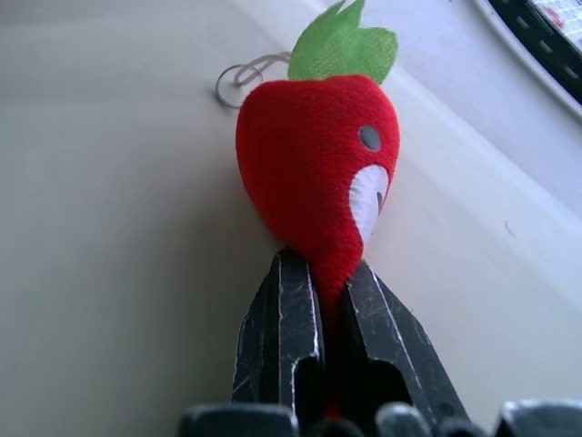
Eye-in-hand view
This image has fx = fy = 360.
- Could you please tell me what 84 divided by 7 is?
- 84 divided by 7 is 12.
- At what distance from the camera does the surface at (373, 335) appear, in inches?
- ~2.4 in
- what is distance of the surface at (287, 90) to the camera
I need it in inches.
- ~3.6 in
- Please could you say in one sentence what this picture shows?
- The picture shows a black gripper holding a red plush keyring toy with a green top over a pale surface.
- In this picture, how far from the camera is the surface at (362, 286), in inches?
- ~2.8 in
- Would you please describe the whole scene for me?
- A dark gripper with scuffed jaws is pinching the narrow lower end of a red plush toy that has a green leafy top, a grey eye and a white patch. A metal ring on a cord is near the toy's top, and the surface behind it is pale and mostly bare. Part of a dark-edged object can be seen in the upper right corner.
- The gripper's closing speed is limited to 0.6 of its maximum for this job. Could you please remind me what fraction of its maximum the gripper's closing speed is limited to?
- The closing speed is limited to 0.6 of its maximum.
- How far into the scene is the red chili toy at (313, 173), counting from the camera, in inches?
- ~3.2 in
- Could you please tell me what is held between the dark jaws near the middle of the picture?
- It is a red plush toy with a green leafy top.
